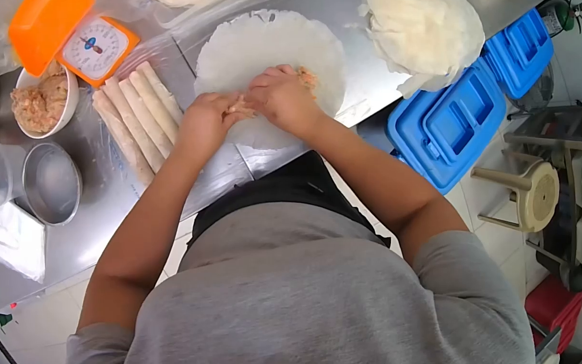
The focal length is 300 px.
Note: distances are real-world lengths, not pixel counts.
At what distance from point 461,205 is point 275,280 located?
4.951ft

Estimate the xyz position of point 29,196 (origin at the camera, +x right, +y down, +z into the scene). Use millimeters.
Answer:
(-545, 48, 440)

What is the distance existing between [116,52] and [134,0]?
0.109 meters

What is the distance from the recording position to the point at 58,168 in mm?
456

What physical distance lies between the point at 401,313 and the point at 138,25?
22.33 inches

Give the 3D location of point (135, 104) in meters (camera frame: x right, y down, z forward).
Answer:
(-0.259, -0.129, 0.436)

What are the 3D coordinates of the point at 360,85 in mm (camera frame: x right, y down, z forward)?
(125, -162, 485)

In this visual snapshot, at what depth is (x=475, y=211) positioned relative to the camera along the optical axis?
143.4cm

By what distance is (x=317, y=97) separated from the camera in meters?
0.476

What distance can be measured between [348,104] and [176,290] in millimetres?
395

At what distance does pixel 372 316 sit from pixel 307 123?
0.279 meters

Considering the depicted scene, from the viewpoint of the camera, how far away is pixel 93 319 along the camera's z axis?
24.3cm

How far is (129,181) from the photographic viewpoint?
0.497 meters

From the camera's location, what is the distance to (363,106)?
0.492 m

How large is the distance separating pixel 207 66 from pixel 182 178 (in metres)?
0.213

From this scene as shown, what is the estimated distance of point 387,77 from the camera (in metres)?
0.485

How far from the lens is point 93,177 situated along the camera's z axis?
0.494 metres

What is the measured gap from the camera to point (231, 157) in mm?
500
